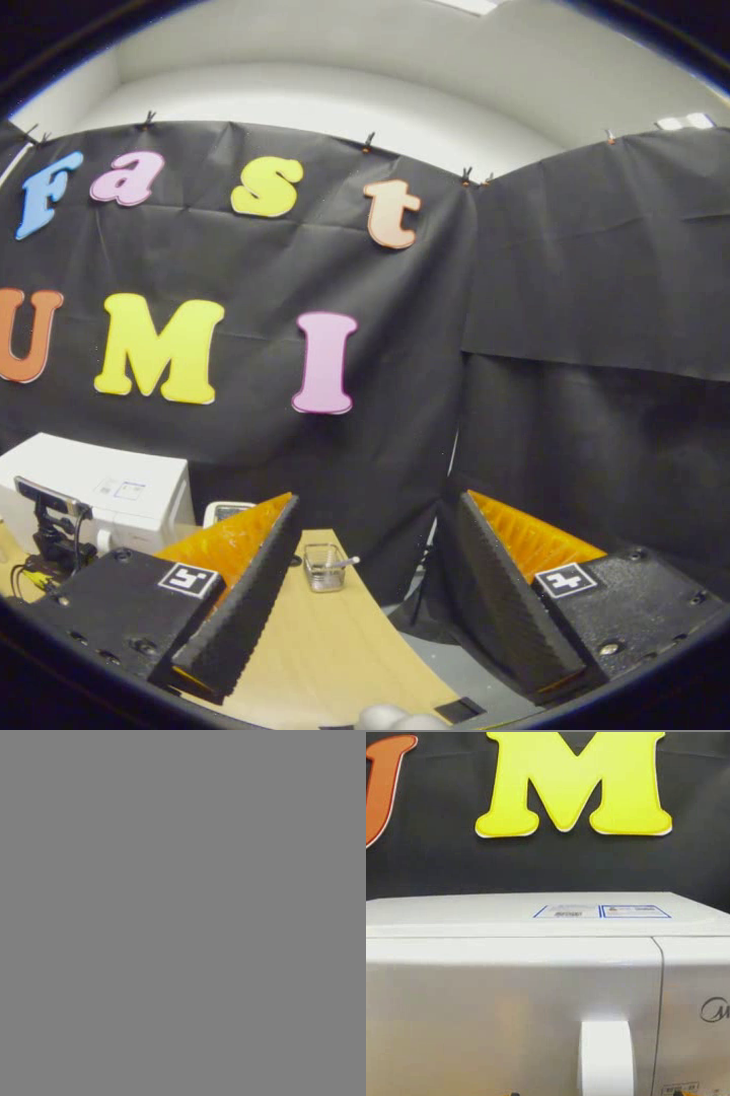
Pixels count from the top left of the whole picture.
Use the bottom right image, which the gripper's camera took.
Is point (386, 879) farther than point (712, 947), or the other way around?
point (386, 879)

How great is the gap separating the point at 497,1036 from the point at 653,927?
8.9 centimetres

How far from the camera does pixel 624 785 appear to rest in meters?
0.548

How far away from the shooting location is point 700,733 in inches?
20.49

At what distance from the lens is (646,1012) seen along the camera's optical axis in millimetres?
121

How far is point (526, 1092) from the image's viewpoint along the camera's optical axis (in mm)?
134

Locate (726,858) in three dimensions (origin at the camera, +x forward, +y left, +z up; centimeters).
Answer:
(52.4, -30.5, 11.7)

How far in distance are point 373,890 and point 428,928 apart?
19.53 inches

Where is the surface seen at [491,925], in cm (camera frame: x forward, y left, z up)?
(15.8, 2.7, -0.6)

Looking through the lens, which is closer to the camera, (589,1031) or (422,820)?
(589,1031)

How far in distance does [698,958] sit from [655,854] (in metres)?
0.467

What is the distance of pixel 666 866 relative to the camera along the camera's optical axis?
543mm

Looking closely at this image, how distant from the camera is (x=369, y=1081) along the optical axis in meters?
0.144

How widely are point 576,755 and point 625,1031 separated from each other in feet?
1.907

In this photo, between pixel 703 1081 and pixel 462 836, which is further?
pixel 462 836

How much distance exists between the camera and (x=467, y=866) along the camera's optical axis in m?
0.574

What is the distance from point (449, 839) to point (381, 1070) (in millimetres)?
499

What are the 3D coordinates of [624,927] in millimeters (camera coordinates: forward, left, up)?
(152, -35, -7)

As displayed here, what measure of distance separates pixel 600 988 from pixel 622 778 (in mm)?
536

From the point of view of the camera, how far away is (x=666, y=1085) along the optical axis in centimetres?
12.7

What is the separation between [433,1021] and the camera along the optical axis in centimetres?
13.1
